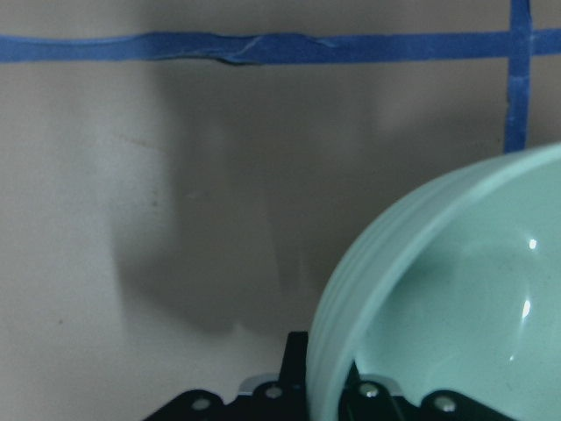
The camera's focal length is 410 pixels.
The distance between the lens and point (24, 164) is 14 centimeters.
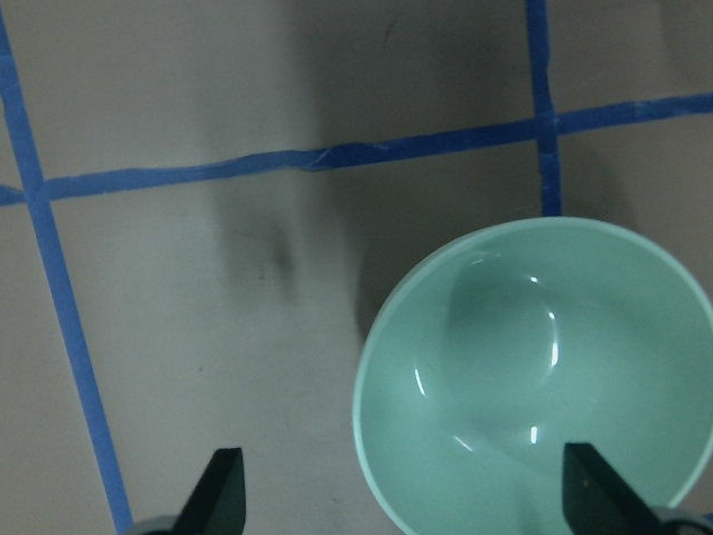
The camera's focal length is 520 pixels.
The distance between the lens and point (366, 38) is 23 centimeters.
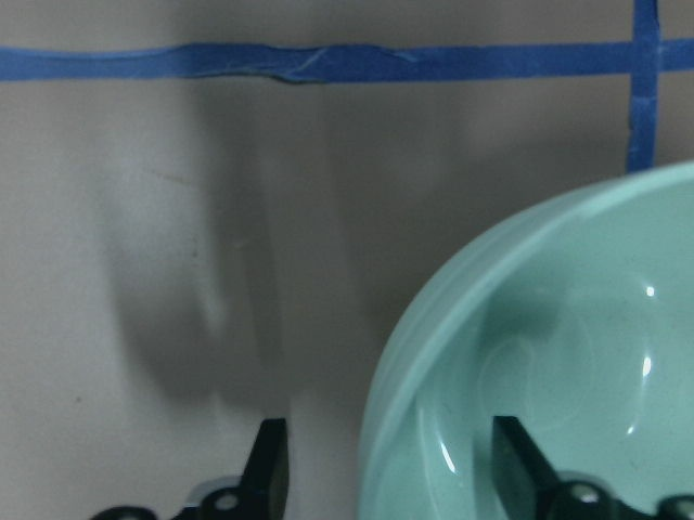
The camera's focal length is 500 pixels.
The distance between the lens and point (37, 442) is 15 centimeters.
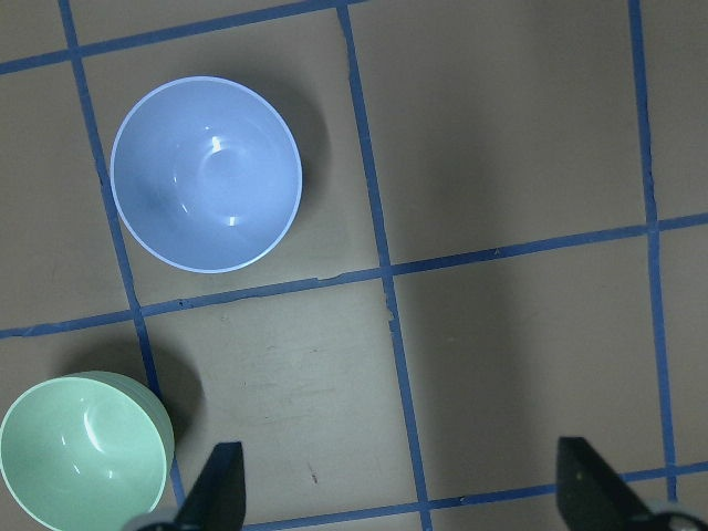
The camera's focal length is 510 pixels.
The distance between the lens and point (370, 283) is 48 centimeters.
